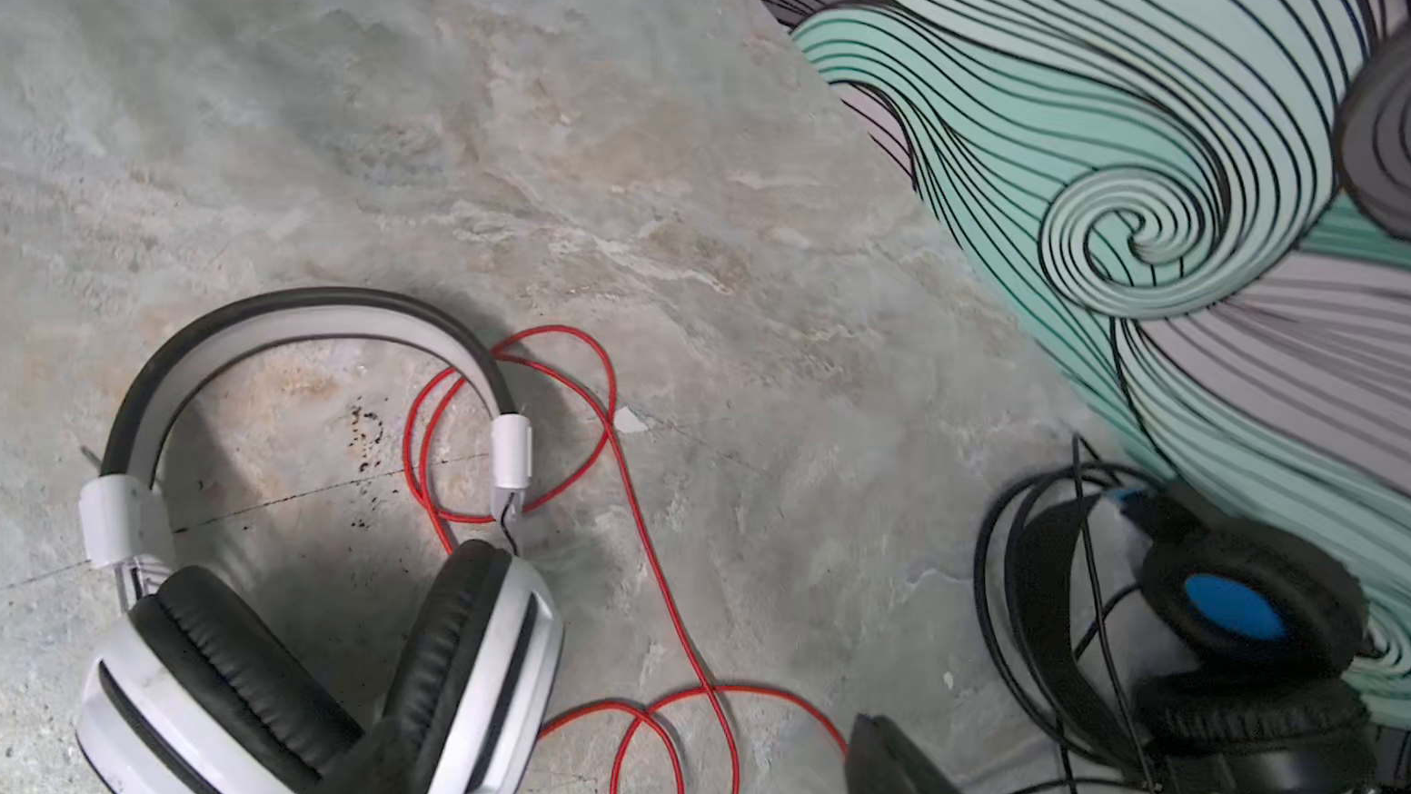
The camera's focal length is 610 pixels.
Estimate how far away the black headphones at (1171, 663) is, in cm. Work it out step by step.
Actual size ≈ 17.1 cm
Edge pixels: (1123, 771), (1238, 518)
Size in the image = √((1238 - 1123)² + (771 - 518)²) = 278 px
Depth = focal length × actual size / size in the image = 610 × 17.1 / 278 = 37.5 cm
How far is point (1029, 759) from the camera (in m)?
0.381
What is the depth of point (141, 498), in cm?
23.5
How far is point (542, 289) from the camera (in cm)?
36.1
